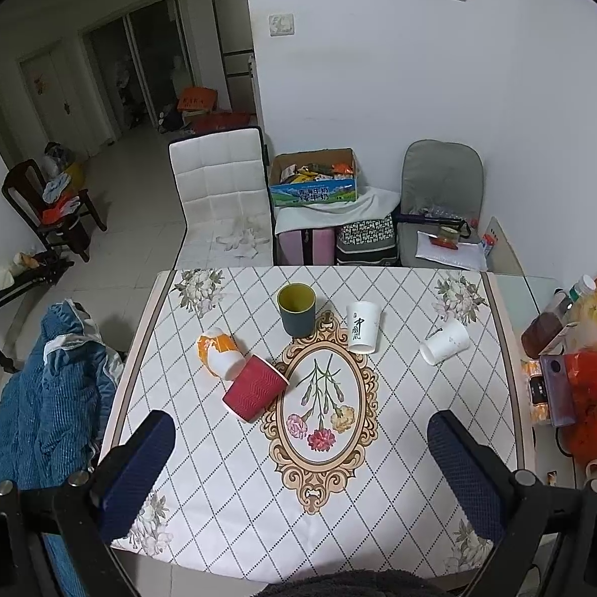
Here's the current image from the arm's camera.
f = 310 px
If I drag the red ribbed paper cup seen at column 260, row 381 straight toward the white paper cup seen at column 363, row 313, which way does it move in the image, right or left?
right
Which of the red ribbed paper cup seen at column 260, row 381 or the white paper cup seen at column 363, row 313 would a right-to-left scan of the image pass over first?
the white paper cup
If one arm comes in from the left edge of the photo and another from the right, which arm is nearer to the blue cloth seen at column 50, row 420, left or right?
left
